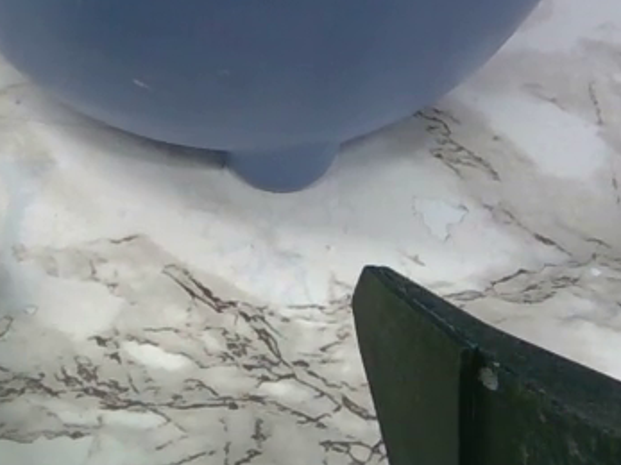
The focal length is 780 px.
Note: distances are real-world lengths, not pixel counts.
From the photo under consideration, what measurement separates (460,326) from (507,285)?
0.136 metres

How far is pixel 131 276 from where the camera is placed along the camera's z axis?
0.726 feet

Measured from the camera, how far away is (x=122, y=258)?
0.733ft

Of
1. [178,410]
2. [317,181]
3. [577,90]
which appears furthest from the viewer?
[577,90]

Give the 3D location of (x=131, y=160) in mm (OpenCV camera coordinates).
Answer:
(-57, -23, 242)

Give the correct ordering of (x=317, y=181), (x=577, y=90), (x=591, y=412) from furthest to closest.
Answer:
(x=577, y=90)
(x=317, y=181)
(x=591, y=412)

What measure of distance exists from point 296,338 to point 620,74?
0.537 feet

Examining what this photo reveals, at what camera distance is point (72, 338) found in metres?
0.208

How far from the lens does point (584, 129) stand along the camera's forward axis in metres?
0.284

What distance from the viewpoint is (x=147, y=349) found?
211mm

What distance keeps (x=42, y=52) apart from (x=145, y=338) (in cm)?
8.3

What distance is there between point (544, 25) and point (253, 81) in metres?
0.158

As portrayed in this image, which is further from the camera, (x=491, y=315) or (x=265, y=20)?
(x=491, y=315)

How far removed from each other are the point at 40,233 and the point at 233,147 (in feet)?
0.206

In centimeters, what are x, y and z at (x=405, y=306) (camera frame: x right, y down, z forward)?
(1.4, 1.1, 12.7)

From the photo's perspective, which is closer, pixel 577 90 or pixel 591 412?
pixel 591 412

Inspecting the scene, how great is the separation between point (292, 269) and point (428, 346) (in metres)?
0.119

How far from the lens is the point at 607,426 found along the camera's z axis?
7.9cm

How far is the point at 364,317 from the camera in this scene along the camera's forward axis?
151 mm

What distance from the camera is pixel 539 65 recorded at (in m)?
0.296

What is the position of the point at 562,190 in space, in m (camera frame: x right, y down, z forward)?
(0.079, -0.014, 0.269)

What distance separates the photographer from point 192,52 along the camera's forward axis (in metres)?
0.184

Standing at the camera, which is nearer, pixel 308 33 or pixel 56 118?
pixel 308 33
